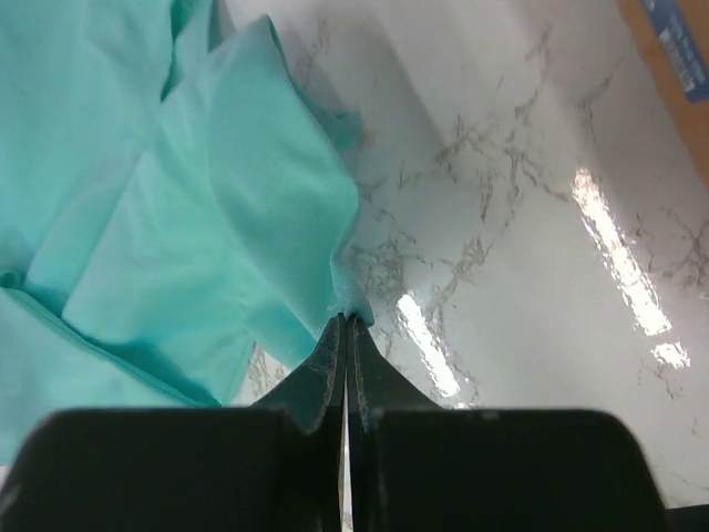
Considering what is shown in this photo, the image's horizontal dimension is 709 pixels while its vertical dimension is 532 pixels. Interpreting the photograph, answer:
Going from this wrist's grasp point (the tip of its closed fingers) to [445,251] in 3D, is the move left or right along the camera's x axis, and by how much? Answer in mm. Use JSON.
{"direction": "right", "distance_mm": 52}

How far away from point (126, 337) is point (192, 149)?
0.159m

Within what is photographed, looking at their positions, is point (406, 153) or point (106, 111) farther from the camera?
point (106, 111)

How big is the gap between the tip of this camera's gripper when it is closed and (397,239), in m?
0.101

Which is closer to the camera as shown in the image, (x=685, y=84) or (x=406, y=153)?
(x=685, y=84)

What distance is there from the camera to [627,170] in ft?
0.628

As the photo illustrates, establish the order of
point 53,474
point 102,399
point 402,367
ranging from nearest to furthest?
point 53,474, point 402,367, point 102,399

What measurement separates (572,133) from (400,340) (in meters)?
0.139

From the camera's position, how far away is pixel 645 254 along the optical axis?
196mm

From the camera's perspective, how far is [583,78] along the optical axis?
0.190 metres

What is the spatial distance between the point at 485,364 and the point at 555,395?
0.125 ft

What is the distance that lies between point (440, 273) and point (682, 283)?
110 millimetres

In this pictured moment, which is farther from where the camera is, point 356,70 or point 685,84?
point 356,70

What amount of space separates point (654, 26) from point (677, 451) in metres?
0.194

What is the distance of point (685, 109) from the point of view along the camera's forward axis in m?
0.168

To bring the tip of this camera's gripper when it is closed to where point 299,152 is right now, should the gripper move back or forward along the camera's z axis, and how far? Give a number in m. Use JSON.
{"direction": "forward", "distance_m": 0.052}

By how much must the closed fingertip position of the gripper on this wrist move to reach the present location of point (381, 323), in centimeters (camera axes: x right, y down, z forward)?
(1.9, 1.2, 10.6)

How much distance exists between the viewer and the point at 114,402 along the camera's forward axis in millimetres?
336

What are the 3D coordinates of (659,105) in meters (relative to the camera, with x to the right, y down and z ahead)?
(0.131, -0.068, 0.182)

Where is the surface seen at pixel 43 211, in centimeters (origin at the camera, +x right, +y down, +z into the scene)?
(-24.1, -4.4, 33.4)

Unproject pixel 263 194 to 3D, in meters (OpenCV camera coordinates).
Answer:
(-0.045, -0.036, 0.217)

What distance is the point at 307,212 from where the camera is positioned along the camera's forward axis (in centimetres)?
21.0

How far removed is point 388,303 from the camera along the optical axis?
25.1 cm

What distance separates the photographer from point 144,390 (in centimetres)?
31.9

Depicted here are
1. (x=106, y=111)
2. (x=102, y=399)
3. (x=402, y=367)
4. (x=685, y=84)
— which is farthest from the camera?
(x=102, y=399)

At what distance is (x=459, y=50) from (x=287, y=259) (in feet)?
0.433

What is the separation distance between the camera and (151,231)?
0.267 metres
